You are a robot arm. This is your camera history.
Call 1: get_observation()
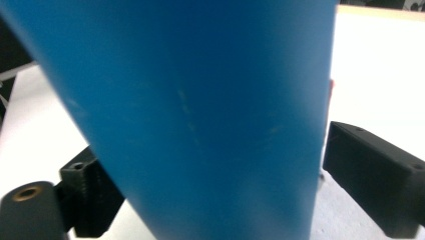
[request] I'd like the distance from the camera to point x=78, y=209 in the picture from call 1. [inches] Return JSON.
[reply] {"estimate_in": 2.5}
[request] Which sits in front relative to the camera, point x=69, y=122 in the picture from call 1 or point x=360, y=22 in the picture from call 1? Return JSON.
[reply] {"estimate": "point x=69, y=122 in the picture from call 1"}
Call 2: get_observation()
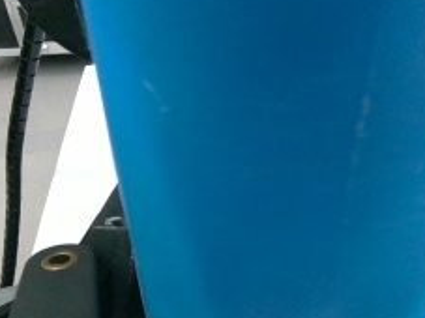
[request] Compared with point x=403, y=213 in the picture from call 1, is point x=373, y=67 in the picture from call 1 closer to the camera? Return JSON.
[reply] {"estimate": false}
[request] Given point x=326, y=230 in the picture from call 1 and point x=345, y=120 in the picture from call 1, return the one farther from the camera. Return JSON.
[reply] {"estimate": "point x=345, y=120 in the picture from call 1"}
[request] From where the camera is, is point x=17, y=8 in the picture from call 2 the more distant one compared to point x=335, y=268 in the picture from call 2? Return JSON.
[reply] {"estimate": true}
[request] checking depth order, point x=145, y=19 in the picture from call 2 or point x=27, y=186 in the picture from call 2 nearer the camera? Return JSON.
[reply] {"estimate": "point x=145, y=19 in the picture from call 2"}
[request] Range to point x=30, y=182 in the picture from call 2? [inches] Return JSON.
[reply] {"estimate_in": 52.8}
